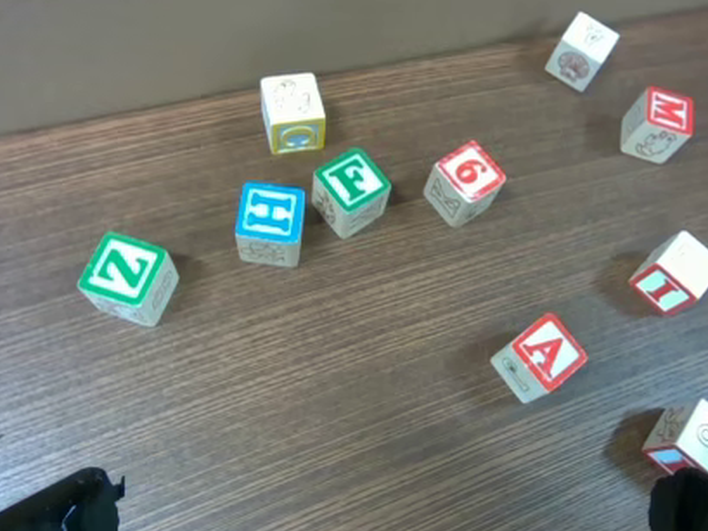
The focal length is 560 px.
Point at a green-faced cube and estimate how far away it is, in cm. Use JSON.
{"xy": [350, 194], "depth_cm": 28.5}
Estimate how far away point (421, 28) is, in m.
0.34
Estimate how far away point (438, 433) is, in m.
0.28
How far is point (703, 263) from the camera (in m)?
0.30
